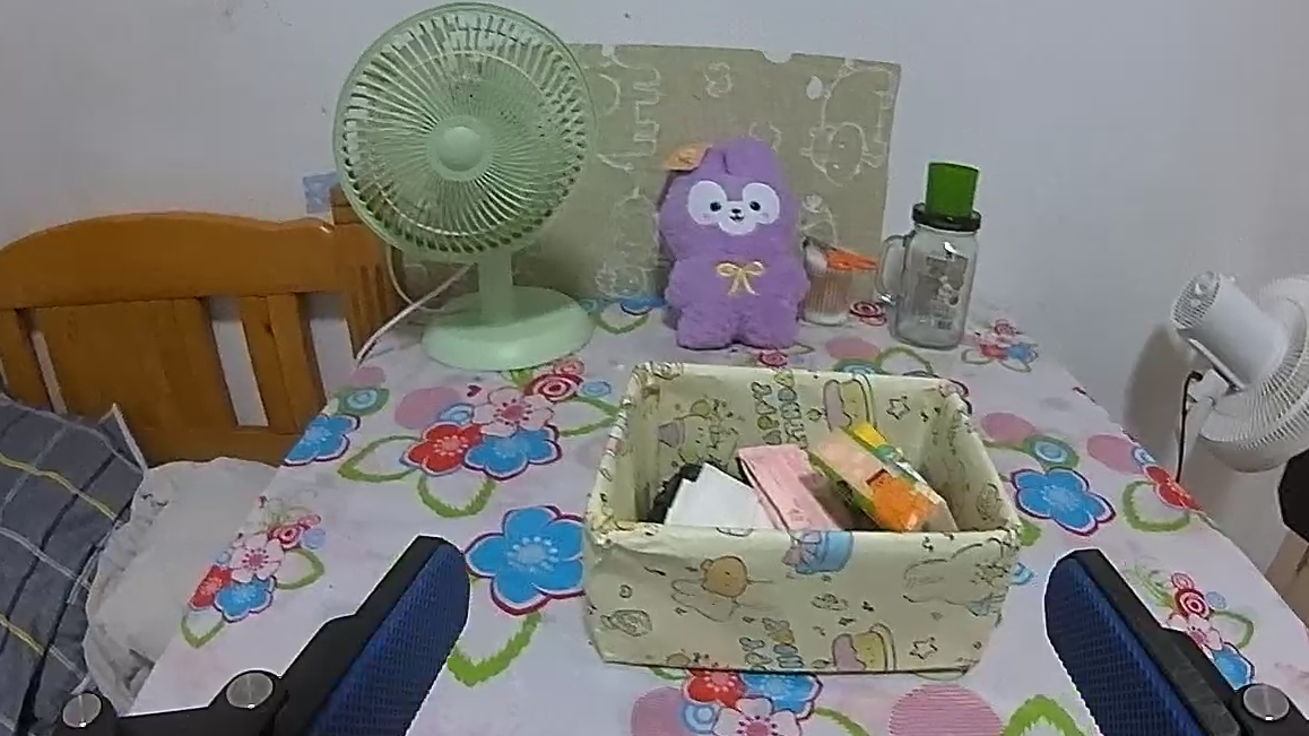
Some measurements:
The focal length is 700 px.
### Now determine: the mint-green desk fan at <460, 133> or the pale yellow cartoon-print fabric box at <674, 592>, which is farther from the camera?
mint-green desk fan

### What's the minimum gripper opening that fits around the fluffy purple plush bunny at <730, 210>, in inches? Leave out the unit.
4.9

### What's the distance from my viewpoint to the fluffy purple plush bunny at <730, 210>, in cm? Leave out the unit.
67.0

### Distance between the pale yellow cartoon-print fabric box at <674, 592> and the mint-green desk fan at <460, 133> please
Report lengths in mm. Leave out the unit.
370

